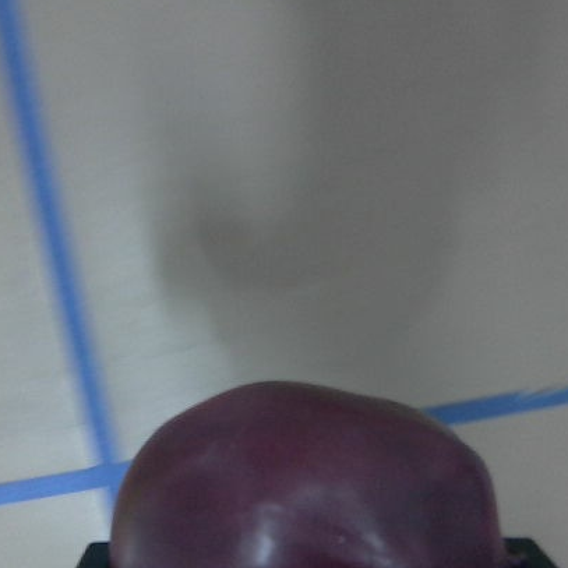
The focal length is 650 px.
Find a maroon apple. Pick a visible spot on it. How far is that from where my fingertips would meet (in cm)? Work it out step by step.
Where the fingertips would meet: at (306, 557), depth ≈ 16.0 cm
Maroon apple: at (297, 521), depth ≈ 12.7 cm
Ahead = object depth - fingertip depth = 12.7 - 16.0 = -3.3 cm
Right of the fingertips ≈ -0.4 cm
Down from the fingertips ≈ -1.9 cm
Straight-line distance = sqrt(ahead^2 + right^2 + down^2) = sqrt((-3.3)^2 + (-0.4)^2 + (-1.9)^2) = 3.8 cm
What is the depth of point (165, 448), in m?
0.141
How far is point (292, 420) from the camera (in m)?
0.136
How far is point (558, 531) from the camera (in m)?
0.291
